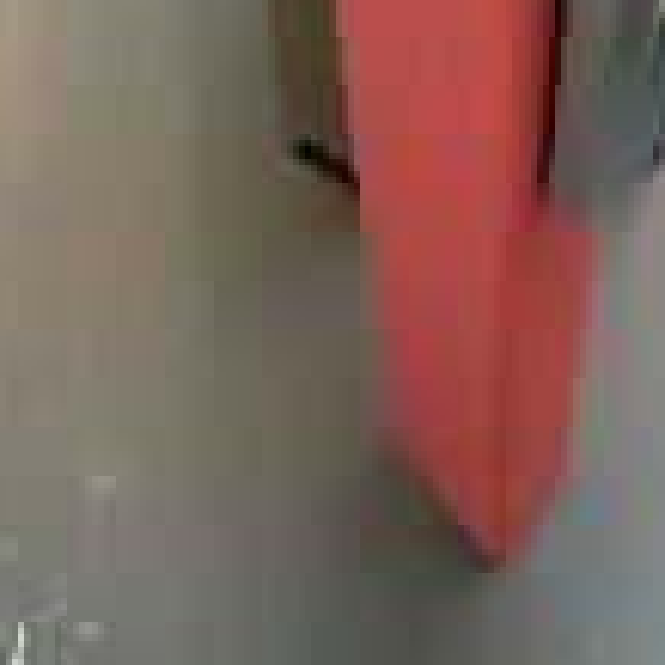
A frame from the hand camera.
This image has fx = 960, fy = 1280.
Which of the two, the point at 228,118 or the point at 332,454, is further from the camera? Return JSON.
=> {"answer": "point at 228,118"}
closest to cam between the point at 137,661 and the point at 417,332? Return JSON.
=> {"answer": "point at 417,332"}
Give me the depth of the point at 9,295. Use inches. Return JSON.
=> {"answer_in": 10.9}
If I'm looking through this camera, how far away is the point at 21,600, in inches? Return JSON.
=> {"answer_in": 9.6}
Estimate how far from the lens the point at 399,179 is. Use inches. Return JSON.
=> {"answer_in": 6.6}
